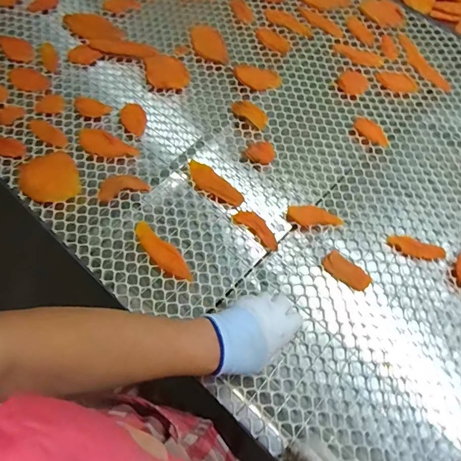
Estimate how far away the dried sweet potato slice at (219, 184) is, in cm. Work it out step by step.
Edges: (187, 165), (241, 205)
Real span ≈ 10.5 cm
Apparent span = √((241 - 187)² + (205 - 165)²) = 67 px
Focal length ≈ 400 px
Distance from the camera = focal length · real span / apparent span = 400 · 10.5 / 67 = 62.7 cm
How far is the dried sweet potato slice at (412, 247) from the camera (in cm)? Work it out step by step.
Edges: (386, 239), (444, 258)
Real span ≈ 9.0 cm
Apparent span = √((444 - 386)² + (258 - 239)²) = 61 px
Distance from the camera = focal length · real span / apparent span = 400 · 9.0 / 61 = 59.0 cm
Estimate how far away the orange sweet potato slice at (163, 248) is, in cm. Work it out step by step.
Edges: (134, 228), (192, 280)
Real span ≈ 11.4 cm
Apparent span = √((192 - 134)² + (280 - 228)²) = 78 px
Distance from the camera = focal length · real span / apparent span = 400 · 11.4 / 78 = 58.5 cm
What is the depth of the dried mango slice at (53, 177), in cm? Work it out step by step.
Edges: (18, 179), (80, 179)
Real span ≈ 10.0 cm
Apparent span = 80 - 18 = 62 px
Distance from the camera = focal length · real span / apparent span = 400 · 10.0 / 62 = 64.5 cm
